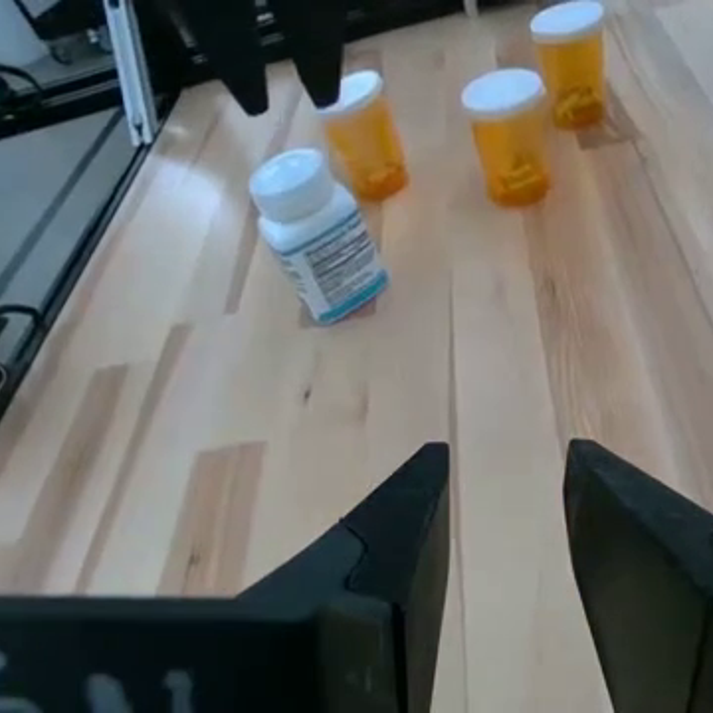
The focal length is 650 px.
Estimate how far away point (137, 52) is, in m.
0.605
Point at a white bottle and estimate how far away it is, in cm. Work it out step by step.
Location: (313, 230)
Opposite edges: (271, 158), (362, 304)
Size in the image = √((362 − 271)² + (304 − 158)²) = 172 px
Real size ≈ 8.9 cm
Distance from the camera = focal length × real size / size in the image = 650 × 8.9 / 172 = 33.6 cm
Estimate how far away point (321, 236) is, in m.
0.324
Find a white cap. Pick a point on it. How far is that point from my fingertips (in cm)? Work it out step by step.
Where the fingertips would meet: at (505, 474), depth ≈ 10.9 cm
White cap: at (292, 181), depth ≈ 30.8 cm
Ahead = object depth − fingertip depth = 30.8 − 10.9 = 19.9 cm
Right of the fingertips ≈ -8.2 cm
Down from the fingertips ≈ -10.6 cm
Total distance = √(ahead² + right² + down²) = √(19.9² + (-8.2)² + (-10.6)²) = 24.0 cm
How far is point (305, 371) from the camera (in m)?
0.341
